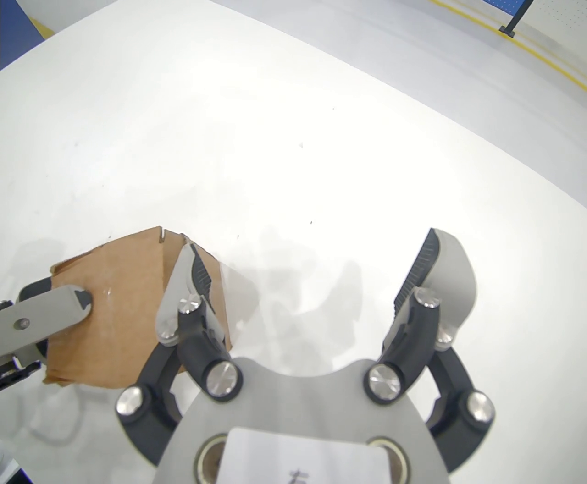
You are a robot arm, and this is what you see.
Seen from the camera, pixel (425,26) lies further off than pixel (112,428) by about 152.3 cm.
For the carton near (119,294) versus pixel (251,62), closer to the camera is the carton near (119,294).
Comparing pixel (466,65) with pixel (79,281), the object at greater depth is pixel (466,65).
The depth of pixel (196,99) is 29.5 cm.
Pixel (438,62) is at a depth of 147.8 cm.
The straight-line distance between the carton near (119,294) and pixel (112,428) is 13.6 cm.
